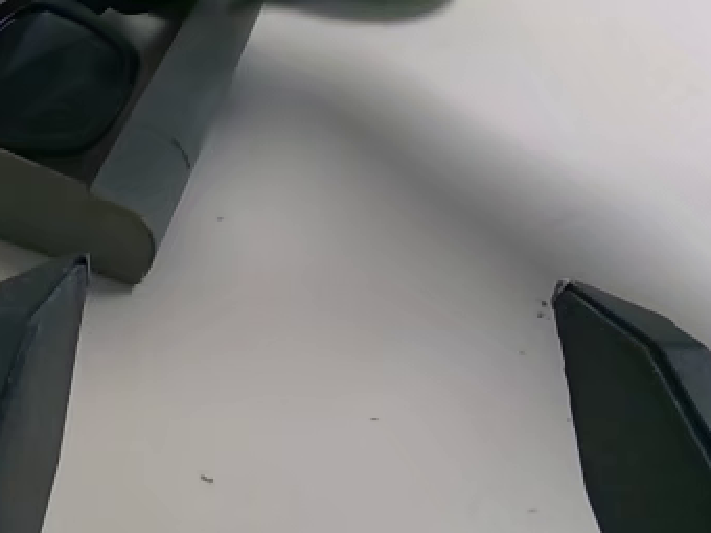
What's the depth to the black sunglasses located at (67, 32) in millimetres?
258 millimeters.
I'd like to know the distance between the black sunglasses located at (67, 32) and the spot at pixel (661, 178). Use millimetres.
265 millimeters.
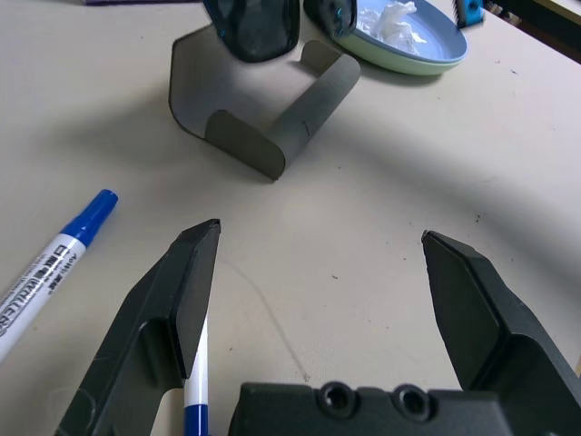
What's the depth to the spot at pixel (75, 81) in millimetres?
240 millimeters.
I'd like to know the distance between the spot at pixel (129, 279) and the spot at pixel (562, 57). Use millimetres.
765 millimeters.
